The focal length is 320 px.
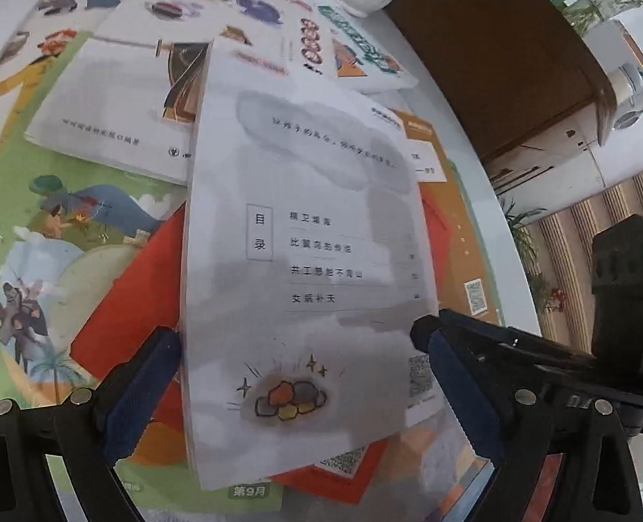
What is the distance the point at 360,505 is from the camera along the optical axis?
15.6cm

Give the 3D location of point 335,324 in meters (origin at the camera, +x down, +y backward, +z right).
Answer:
(0.030, -0.146, 0.007)

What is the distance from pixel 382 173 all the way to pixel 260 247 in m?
0.102

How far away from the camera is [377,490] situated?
0.165m

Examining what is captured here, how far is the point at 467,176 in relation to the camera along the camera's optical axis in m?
0.350

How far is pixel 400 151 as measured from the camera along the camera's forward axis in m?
0.217

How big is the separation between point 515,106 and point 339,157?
13.33 inches

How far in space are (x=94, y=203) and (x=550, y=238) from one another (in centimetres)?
178.4

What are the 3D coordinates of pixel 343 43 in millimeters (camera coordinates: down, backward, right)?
(-219, -267, 25)

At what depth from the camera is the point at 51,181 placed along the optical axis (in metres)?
0.096

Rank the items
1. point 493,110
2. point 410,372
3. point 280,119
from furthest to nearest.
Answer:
point 493,110 → point 410,372 → point 280,119

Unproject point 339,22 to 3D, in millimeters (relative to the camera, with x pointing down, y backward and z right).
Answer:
(-274, -292, 26)

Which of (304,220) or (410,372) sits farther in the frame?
(410,372)

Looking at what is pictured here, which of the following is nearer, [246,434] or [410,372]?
[246,434]

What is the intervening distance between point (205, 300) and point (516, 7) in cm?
49.6

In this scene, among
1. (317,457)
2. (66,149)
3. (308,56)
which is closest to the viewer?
(66,149)

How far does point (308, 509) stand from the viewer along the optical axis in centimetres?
14.1

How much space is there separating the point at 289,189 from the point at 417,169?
0.505 feet

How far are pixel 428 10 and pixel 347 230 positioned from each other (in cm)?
45.7

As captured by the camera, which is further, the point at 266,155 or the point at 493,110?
the point at 493,110

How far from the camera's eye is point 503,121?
35.9 cm

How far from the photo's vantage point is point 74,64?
9.3 centimetres

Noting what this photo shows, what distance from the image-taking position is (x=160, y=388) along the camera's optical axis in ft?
0.295
